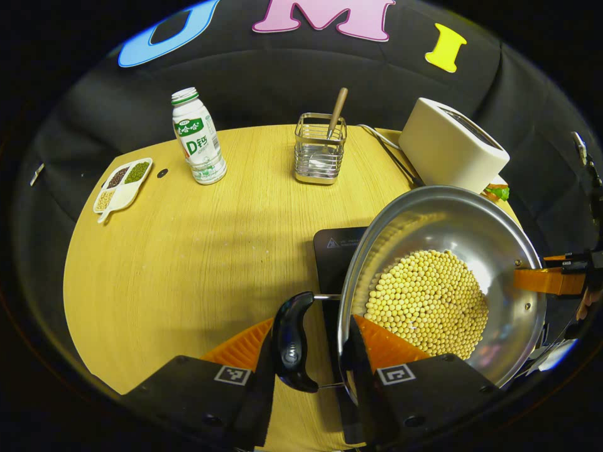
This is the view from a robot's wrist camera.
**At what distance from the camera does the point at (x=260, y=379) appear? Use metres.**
Approximately 0.063 metres

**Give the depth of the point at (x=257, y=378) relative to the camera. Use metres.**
Approximately 0.063 metres

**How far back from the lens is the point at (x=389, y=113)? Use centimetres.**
Approximately 46.4 centimetres

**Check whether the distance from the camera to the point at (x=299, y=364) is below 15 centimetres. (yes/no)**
Yes

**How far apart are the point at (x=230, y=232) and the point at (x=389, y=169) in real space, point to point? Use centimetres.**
Approximately 33.1 centimetres

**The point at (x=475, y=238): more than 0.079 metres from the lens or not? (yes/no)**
Yes

